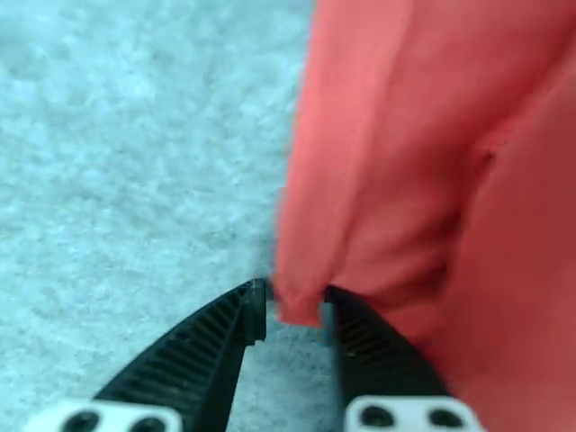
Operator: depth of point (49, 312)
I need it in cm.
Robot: 14.3
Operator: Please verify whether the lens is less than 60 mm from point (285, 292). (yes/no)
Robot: no
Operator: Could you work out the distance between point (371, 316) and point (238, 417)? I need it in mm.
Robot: 83
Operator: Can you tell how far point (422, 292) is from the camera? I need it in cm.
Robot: 11.9
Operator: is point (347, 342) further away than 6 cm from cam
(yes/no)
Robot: yes
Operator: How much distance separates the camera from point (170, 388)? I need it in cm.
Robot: 8.2
